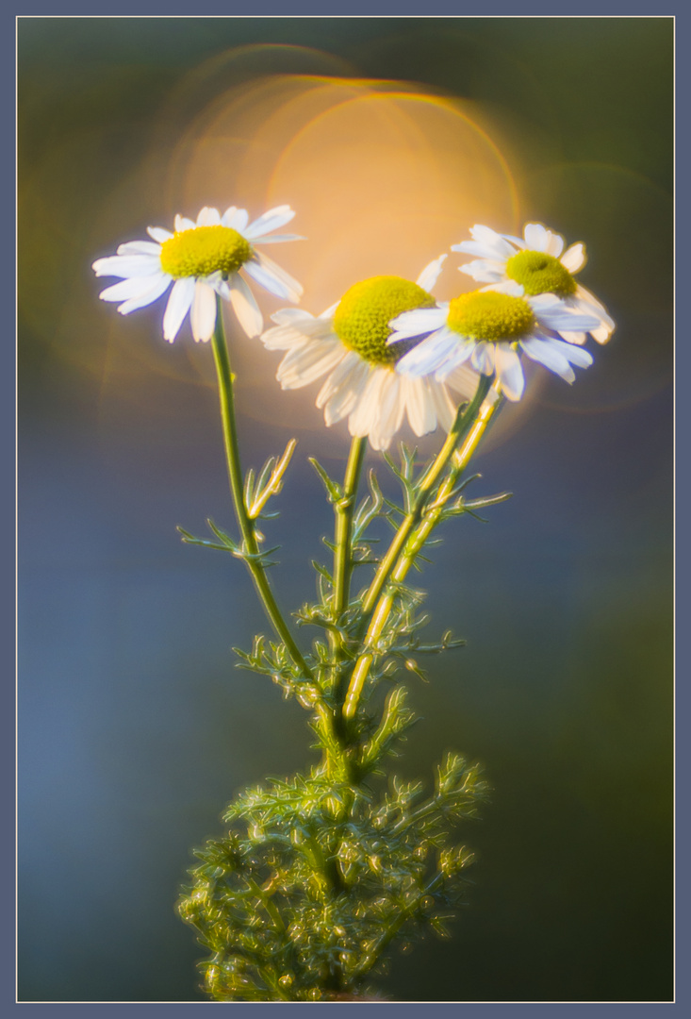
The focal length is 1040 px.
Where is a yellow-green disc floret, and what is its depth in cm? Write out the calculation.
Pixel: (376, 316)
Endpoints: (350, 348), (409, 280)
Span in pixels = √((409 - 350)² + (348 - 280)²) = 90 px
Physical span ≈ 1.0 cm
Depth = focal length × physical span / span in pixels = 1040 × 1.0 / 90 = 11.6 cm
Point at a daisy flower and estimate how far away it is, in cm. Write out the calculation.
Pixel: (366, 359)
Endpoints: (286, 308), (451, 422)
Span in pixels = √((451 - 286)² + (422 - 308)²) = 201 px
Physical span ≈ 2.4 cm
Depth = focal length × physical span / span in pixels = 1040 × 2.4 / 201 = 12.4 cm
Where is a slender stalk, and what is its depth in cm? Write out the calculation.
Pixel: (239, 496)
Endpoints: (218, 297), (306, 676)
Span in pixels = √((306 - 218)² + (676 - 297)²) = 389 px
Physical span ≈ 4.7 cm
Depth = focal length × physical span / span in pixels = 1040 × 4.7 / 389 = 12.6 cm
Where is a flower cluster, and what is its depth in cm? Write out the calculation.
Pixel: (374, 315)
Endpoints: (98, 275), (606, 340)
Span in pixels = √((606 - 98)² + (340 - 275)²) = 512 px
Physical span ≈ 6.1 cm
Depth = focal length × physical span / span in pixels = 1040 × 6.1 / 512 = 12.4 cm
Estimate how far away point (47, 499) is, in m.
0.166
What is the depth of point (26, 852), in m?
0.166
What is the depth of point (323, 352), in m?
0.124
